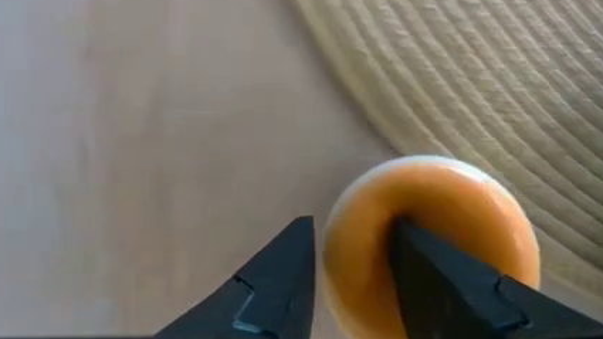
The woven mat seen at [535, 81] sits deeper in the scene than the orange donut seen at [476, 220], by 25mm.
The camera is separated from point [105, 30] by 111mm.
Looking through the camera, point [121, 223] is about 113mm away.
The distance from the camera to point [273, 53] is 113mm.
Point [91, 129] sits 112mm from the camera.
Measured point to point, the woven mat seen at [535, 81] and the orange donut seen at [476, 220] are 49mm apart.
